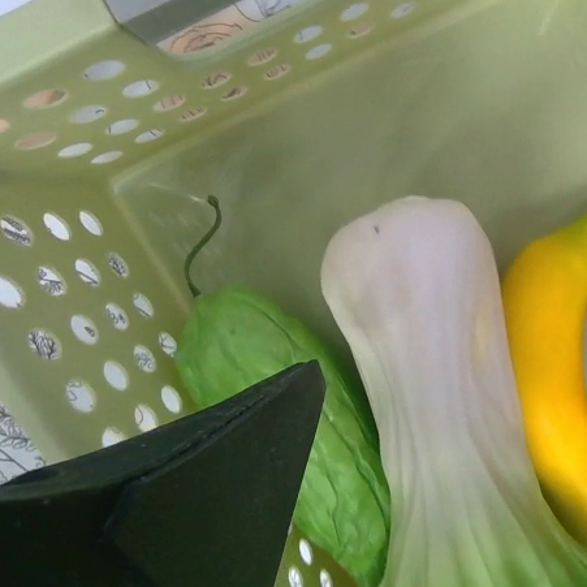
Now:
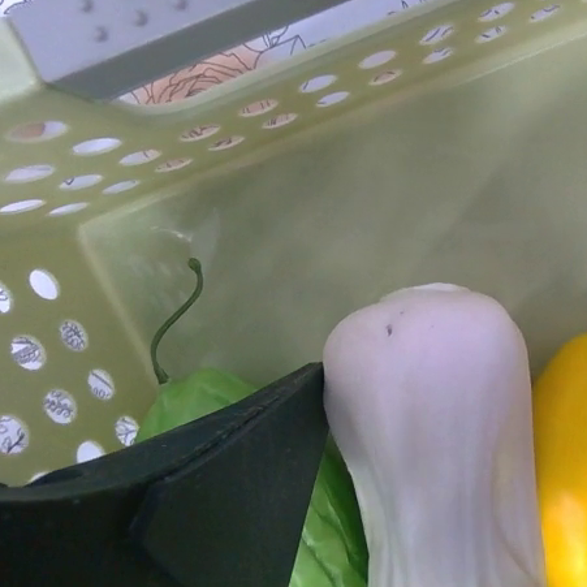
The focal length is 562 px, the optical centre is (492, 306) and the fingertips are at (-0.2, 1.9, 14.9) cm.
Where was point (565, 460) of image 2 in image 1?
[533, 341]
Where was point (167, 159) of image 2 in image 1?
[188, 107]
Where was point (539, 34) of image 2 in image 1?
out of view
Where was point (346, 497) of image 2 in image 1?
[355, 384]
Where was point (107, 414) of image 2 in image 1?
[152, 330]
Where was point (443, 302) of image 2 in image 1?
[419, 206]
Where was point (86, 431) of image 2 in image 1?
[138, 340]
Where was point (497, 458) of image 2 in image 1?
[474, 330]
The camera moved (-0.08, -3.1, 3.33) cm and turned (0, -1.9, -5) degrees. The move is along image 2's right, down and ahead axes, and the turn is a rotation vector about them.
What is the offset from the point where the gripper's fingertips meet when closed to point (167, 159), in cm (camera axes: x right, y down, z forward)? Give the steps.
Match in image 1: (188, 107)
Lens distortion: small
Corrected for the turn = (188, 107) rotated by (0, 1.9, 5) degrees = (230, 86)
Disparity in y = 86 - 159 = -73 px
Pixels from centre = 86 - 306 = -220 px
Depth = (focal length · move down - pixels from centre · move ahead) / disparity = (562 · (-3.1) - (-220) · 3.33) / (-73) = (-1742.2 - (-732.6)) / (-73) = -1009.6 / (-73) = 13.8 cm
Right of the camera = (x - centre x) · depth / focal length = (167 - 492) · 13.8 / 562 = -8.0 cm
Down from the camera = (y - centre y) · depth / focal length = (159 - 306) · 13.8 / 562 = -3.6 cm
Offset = (right, down, depth) - fingertips = (-8.0, -3.6, 13.8) - (-0.2, 1.9, 14.9) = (-7.8, -5.5, -1.1) cm
Between the fingers? no
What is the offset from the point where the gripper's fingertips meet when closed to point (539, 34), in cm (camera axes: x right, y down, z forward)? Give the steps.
Match in image 1: out of view, so can't triangulate
Estimated depth ≈ 15.7 cm
Right of the camera = (x - centre x) · depth / focal length = (539 - 492) · 15.7 / 562 = 1.3 cm
Down from the camera = (y - centre y) · depth / focal length = (34 - 306) · 15.7 / 562 = -7.6 cm
Offset = (right, down, depth) - fingertips = (1.3, -7.6, 15.7) - (-0.2, 1.9, 14.9) = (1.5, -9.5, 0.8) cm
Between the fingers? no
